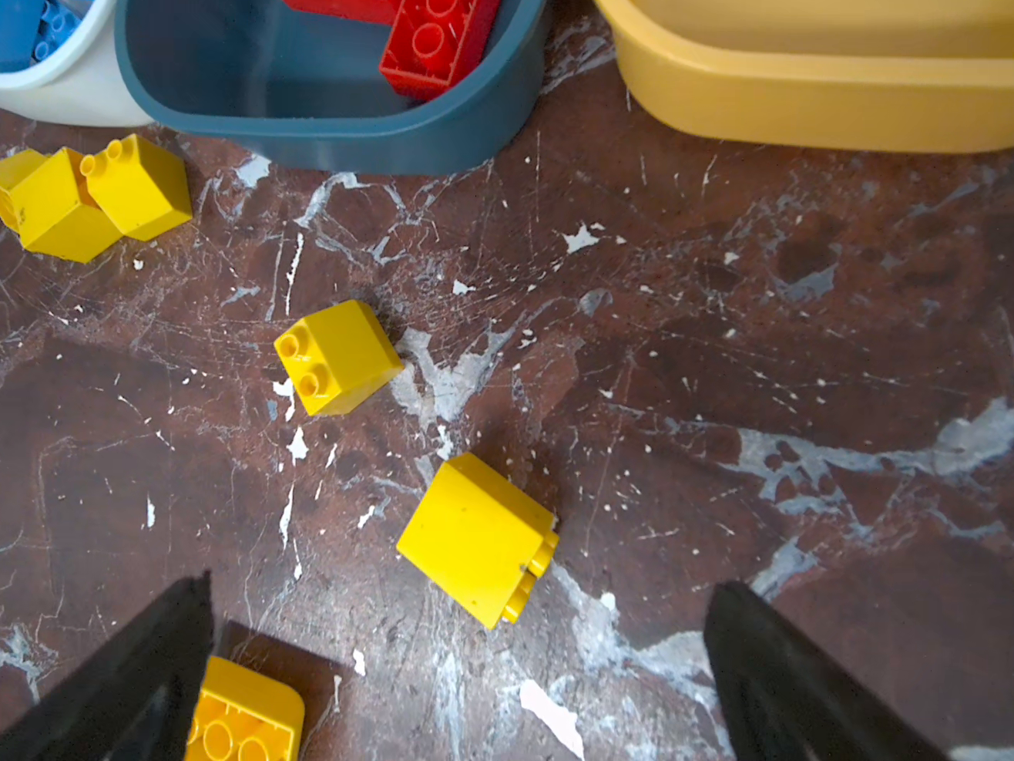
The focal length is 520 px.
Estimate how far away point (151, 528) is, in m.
0.240
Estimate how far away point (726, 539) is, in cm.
17.1
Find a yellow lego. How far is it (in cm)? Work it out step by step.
Position in the image: (339, 355)
Edge pixels: (293, 383), (383, 332)
Apparent size = sqrt((383 - 293)^2 + (383 - 332)^2) = 103 px
Actual size: about 3.8 cm
Depth = focal length * actual size / apparent size = 520 * 3.8 / 103 = 19.2 cm
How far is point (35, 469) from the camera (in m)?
0.267
